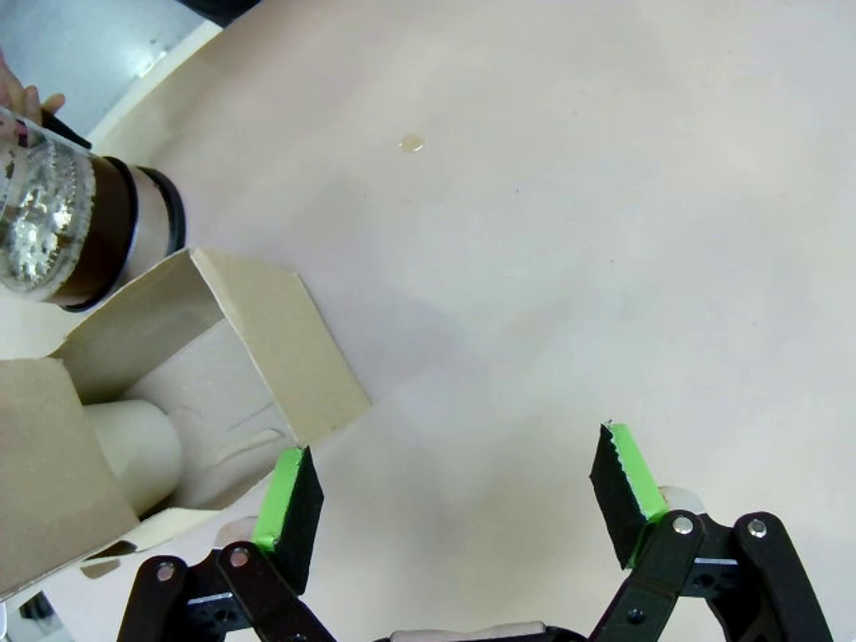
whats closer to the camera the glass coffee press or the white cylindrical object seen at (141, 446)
glass coffee press
